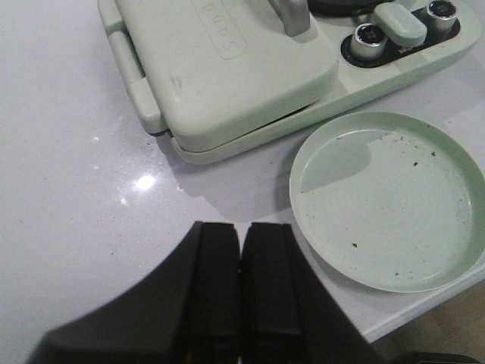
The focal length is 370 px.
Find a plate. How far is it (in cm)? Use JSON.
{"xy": [388, 192], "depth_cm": 37.1}
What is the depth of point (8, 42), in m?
0.512
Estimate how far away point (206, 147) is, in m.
0.336
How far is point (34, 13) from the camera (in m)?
0.539
